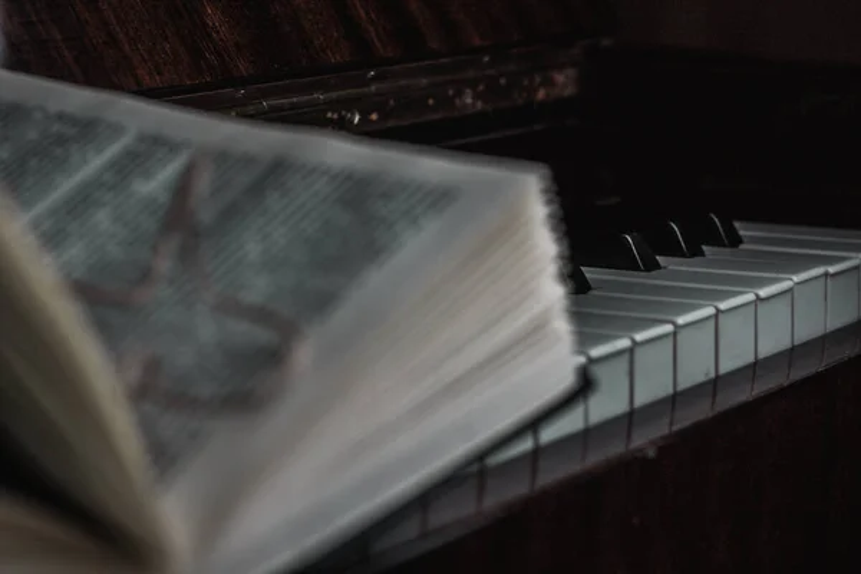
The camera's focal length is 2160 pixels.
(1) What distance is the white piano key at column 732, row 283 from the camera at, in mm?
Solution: Estimated at 995 millimeters.
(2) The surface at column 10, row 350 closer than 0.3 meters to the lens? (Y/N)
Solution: N
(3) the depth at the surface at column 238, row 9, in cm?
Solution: The surface at column 238, row 9 sits about 107.2 centimeters away.
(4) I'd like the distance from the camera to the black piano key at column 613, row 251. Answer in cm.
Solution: 104.2 centimeters.
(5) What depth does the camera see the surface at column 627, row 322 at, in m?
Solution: Estimated at 0.916 meters.
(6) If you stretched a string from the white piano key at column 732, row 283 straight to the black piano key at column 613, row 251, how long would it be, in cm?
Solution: 7.1 centimeters
